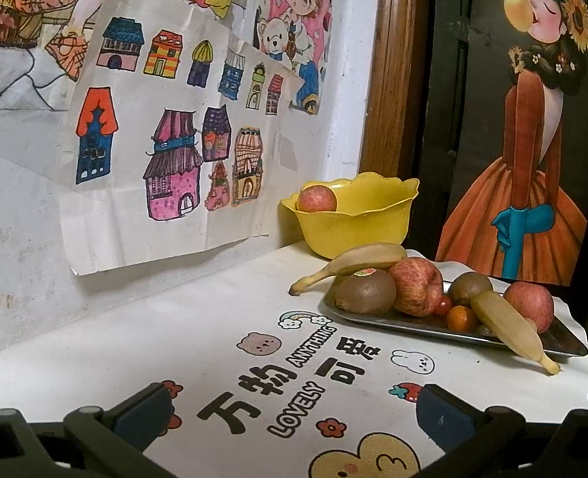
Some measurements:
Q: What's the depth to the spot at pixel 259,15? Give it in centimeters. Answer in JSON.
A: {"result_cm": 45.2}
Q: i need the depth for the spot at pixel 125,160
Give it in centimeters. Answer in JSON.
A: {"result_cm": 31.7}
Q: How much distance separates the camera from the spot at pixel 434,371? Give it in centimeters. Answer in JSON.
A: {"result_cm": 29.6}
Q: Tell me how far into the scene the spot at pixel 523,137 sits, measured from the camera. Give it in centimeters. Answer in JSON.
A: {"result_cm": 94.6}
